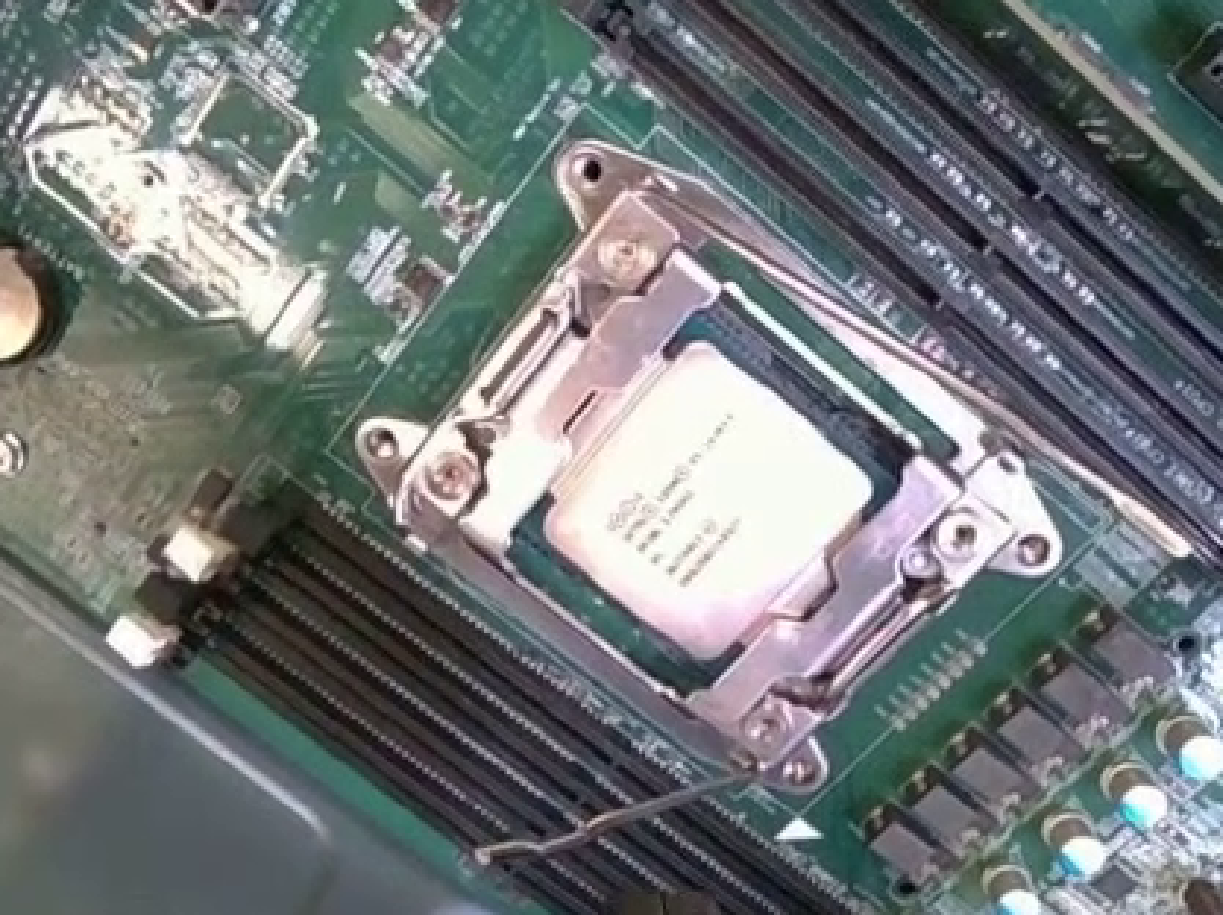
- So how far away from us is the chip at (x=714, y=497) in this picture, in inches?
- 7.4 in, roughly.
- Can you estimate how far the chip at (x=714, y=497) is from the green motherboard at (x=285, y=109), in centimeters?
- Roughly 9.1 cm.
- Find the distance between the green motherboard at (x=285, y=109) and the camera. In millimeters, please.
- That's 181 mm.
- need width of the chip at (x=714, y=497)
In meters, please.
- I'd put it at 0.043 m.
